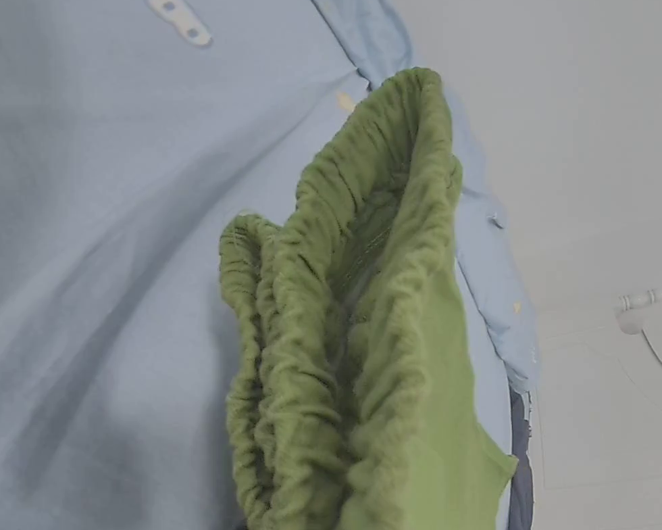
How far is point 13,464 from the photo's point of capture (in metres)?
0.049

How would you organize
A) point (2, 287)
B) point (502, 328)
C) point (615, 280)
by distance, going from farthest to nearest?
point (615, 280) > point (502, 328) > point (2, 287)

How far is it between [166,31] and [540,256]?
1.821 m

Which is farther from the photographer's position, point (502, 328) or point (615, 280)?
point (615, 280)

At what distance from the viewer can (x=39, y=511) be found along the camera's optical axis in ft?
0.162

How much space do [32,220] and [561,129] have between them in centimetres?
167.4

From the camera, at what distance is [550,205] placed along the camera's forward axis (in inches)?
58.63

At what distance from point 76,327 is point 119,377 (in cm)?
1.8

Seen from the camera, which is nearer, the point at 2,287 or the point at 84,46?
the point at 2,287

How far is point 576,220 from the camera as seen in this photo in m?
1.488

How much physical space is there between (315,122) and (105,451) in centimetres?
23.2

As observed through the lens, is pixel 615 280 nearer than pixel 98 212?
No

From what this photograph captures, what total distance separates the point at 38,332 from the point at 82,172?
5.0 centimetres

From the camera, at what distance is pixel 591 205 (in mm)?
1427

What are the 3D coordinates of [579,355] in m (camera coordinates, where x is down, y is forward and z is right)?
(0.270, 1.033, 0.853)

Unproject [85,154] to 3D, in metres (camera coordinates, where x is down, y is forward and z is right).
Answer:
(-0.037, 0.092, -0.073)

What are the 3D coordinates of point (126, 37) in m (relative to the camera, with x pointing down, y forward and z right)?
(-0.098, 0.121, -0.080)

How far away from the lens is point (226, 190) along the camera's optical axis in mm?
142

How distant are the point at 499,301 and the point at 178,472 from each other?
640mm

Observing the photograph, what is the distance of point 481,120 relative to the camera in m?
1.362

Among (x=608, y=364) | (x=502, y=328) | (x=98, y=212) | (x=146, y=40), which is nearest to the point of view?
(x=98, y=212)

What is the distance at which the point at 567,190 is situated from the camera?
1.424m

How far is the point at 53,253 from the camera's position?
7.4 cm
